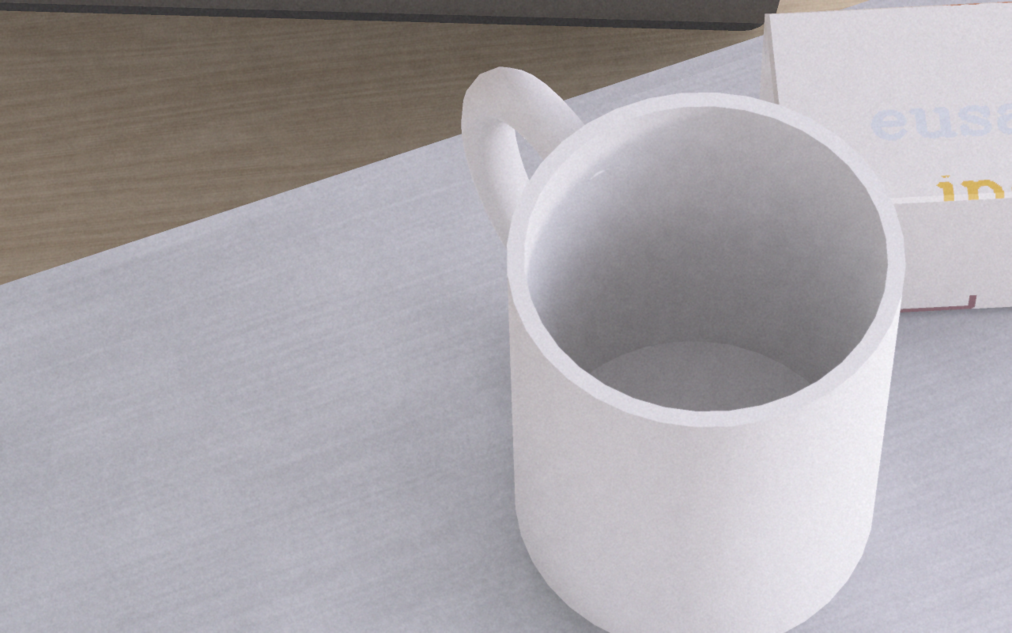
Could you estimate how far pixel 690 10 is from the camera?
3.411ft

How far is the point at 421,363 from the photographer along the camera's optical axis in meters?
0.727

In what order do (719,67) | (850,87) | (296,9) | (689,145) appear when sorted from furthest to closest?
(296,9) → (719,67) → (850,87) → (689,145)

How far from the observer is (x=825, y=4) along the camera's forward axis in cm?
107.7

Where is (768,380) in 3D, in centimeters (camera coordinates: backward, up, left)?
(-71.9, -1.2, -5.0)

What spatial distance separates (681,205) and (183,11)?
16.38 inches

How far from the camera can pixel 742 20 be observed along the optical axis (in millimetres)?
1059

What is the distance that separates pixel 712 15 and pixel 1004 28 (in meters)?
0.335

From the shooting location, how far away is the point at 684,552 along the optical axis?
2.166 feet

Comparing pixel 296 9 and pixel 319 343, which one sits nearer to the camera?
pixel 319 343

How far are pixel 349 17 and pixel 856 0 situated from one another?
5.75 inches

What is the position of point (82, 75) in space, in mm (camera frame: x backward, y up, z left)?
(-1068, 69, 121)

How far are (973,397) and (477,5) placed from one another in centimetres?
35.4

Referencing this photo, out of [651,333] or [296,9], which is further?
[296,9]

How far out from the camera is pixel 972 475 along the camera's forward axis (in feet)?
2.334

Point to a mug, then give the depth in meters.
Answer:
(695, 315), 0.716 meters

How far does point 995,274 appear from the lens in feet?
2.363

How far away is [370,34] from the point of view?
107.4cm
